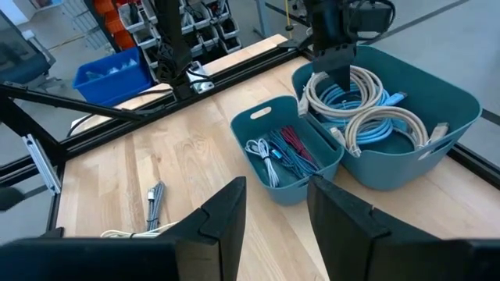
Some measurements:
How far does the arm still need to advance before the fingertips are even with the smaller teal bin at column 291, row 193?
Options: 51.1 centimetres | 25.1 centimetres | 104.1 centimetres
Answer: 25.1 centimetres
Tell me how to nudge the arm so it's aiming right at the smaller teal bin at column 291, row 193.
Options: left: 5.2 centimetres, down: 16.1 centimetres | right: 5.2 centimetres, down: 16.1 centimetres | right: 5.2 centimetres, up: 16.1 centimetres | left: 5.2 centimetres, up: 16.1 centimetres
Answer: right: 5.2 centimetres, down: 16.1 centimetres
